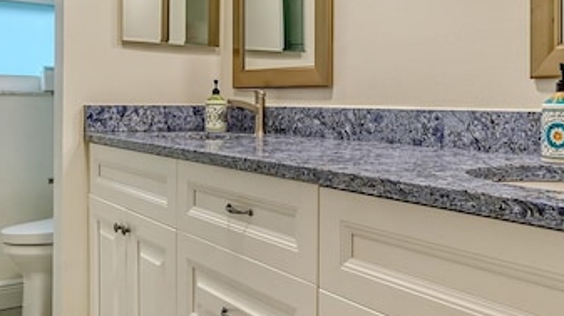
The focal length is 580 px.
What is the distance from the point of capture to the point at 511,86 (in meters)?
1.38

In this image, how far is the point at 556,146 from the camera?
1166mm

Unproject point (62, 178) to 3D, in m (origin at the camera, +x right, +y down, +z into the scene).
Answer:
(-0.78, 0.07, 2.17)

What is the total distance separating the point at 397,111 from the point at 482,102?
0.28 metres

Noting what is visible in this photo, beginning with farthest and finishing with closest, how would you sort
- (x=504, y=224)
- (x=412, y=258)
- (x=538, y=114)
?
(x=538, y=114) → (x=412, y=258) → (x=504, y=224)

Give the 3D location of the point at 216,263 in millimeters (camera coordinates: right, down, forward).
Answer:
(-148, 240, 1396)

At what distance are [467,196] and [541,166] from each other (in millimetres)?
451

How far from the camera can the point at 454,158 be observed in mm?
1271

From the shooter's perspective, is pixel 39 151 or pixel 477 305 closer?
pixel 477 305

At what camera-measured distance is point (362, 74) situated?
181 cm

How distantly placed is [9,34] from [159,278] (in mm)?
1977

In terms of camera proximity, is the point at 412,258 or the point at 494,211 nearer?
the point at 494,211

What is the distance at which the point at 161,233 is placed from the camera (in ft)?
5.43

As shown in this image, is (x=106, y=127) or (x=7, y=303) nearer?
(x=106, y=127)

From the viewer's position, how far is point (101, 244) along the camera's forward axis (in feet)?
6.85

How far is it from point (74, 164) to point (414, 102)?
4.13ft

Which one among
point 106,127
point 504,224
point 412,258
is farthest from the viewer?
point 106,127

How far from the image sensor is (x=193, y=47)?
2428 mm

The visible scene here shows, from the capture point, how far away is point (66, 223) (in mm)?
2180

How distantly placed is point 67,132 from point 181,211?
0.81 metres

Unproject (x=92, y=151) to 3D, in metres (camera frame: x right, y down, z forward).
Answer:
(-0.67, -0.03, 2.16)

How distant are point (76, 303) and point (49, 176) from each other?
1097mm

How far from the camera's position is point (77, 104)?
2163 millimetres
